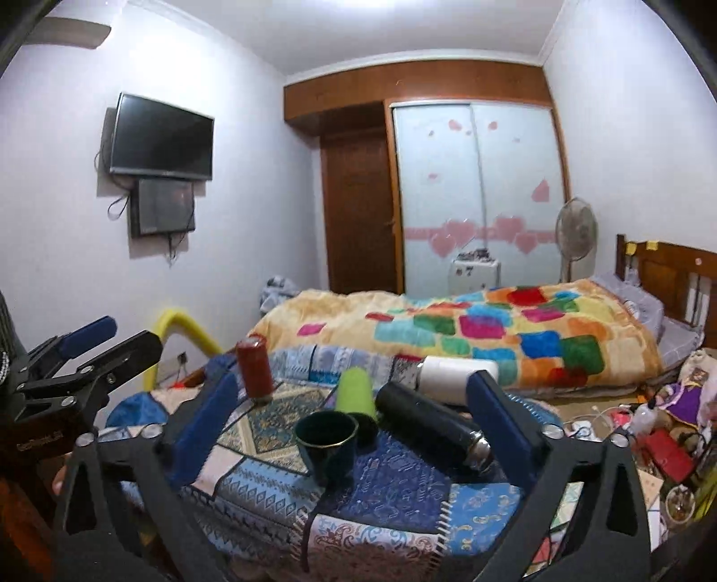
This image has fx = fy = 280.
If you stretched a string from point <407, 157> straight to point <215, 490>, how long would it be (cm)? A rough figure will do.
Answer: 239 centimetres.
How distant is point <299, 309> from point <440, 266> (cm)? A rough figure will do.
Answer: 150 centimetres.
depth check: point <176, 172> vs point <367, 457>, which is farther
Answer: Point <176, 172>.
